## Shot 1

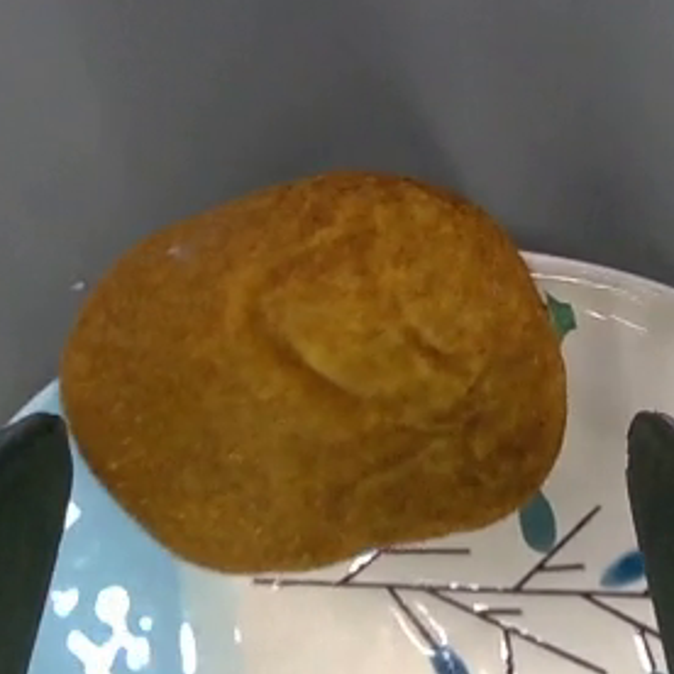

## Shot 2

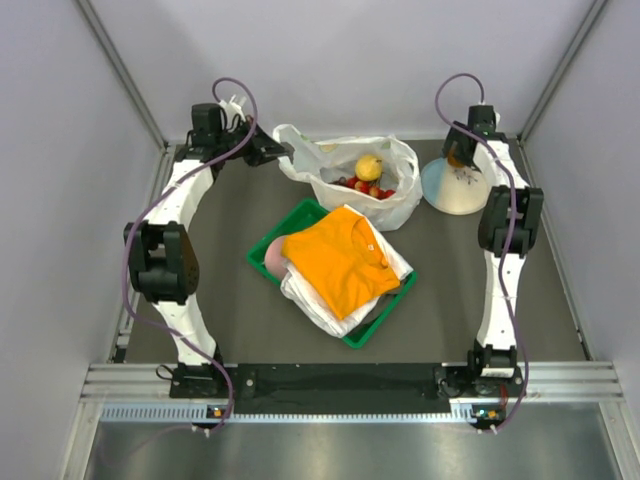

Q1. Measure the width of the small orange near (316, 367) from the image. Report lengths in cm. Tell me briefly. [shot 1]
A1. The width across the small orange near (316, 367) works out to 6.4 cm.

